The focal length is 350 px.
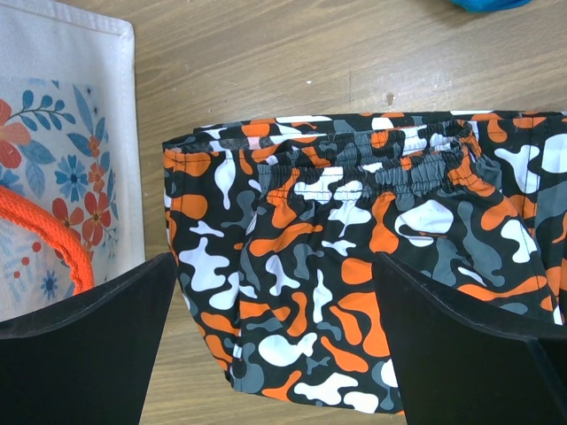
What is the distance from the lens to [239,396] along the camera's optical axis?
368 millimetres

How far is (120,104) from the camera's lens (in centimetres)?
31.0

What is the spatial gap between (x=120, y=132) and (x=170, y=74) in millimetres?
69

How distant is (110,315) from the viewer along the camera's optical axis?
0.094 meters

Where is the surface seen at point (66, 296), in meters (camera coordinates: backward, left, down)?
(-0.248, 0.158, 0.059)

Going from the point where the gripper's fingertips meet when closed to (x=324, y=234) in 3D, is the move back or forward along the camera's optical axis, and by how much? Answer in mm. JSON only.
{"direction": "forward", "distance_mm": 128}

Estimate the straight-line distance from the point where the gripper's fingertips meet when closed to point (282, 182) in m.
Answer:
0.133

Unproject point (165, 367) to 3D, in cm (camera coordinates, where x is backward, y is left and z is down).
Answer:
(-38.0, 13.3, 16.8)

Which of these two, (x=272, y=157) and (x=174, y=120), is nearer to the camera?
(x=272, y=157)

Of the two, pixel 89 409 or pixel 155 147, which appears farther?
pixel 155 147

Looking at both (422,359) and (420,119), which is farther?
(420,119)

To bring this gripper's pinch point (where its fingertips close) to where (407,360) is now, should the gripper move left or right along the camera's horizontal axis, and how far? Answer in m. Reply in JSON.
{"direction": "right", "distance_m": 0.044}

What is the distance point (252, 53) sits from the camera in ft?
0.955

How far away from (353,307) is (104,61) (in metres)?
0.303

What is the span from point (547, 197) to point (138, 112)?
0.350m

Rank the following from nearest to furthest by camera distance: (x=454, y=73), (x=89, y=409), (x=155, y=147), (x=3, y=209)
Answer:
(x=89, y=409)
(x=3, y=209)
(x=454, y=73)
(x=155, y=147)

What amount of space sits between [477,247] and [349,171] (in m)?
0.110

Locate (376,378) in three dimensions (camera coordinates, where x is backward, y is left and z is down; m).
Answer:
(-0.307, -0.081, 0.146)

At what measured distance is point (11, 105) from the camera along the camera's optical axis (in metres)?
0.209

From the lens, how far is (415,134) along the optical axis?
10.65 inches

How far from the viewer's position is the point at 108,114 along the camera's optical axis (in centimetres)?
30.1

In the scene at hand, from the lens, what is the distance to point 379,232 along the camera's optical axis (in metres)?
0.283

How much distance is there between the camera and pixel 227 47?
29.4 cm

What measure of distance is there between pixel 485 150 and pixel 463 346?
23.9 cm

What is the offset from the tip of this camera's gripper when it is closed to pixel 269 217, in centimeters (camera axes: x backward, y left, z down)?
(-12.3, 0.7, -1.7)

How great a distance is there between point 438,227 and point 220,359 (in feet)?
0.795

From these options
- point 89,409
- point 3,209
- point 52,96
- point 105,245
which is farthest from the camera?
point 105,245
